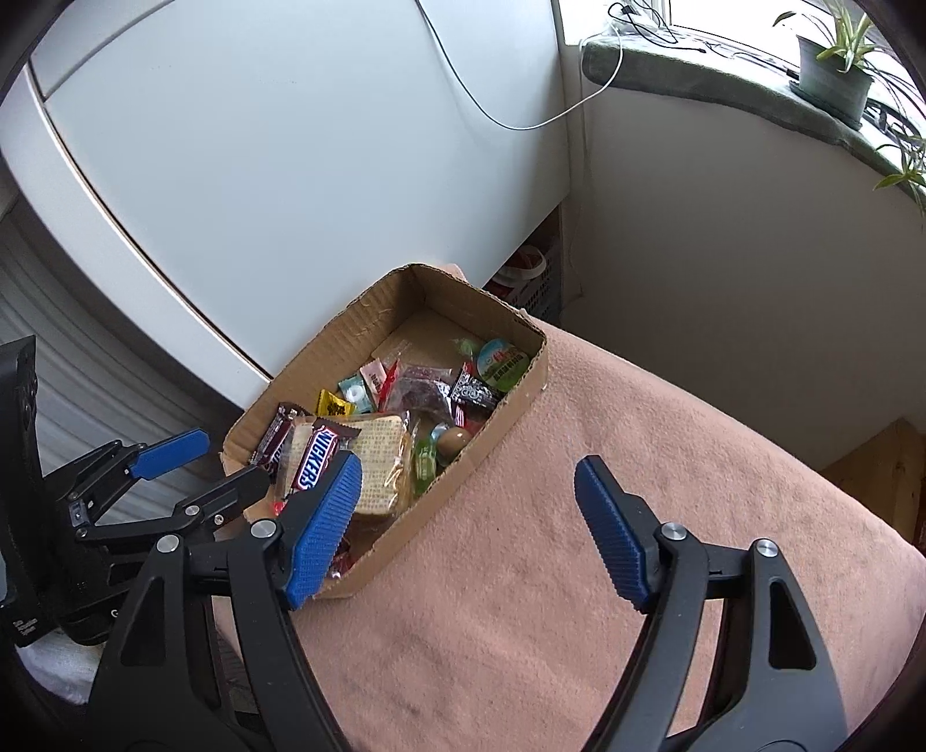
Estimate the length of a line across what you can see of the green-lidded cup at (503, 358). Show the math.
Actual size ≈ 4.6 cm
Edge pixels: (485, 384), (513, 345)
Size in pixels = √((513 − 485)² + (384 − 345)²) = 48 px
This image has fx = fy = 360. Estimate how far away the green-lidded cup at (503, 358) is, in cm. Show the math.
Depth = focal length × actual size / size in pixels = 360 × 4.6 / 48 = 34.5 cm
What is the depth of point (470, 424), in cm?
31.6
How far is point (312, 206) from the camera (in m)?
0.288
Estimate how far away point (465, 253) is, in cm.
50.9
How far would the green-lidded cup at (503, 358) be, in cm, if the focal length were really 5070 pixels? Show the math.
Depth = focal length × actual size / size in pixels = 5070 × 4.6 / 48 = 485.9 cm
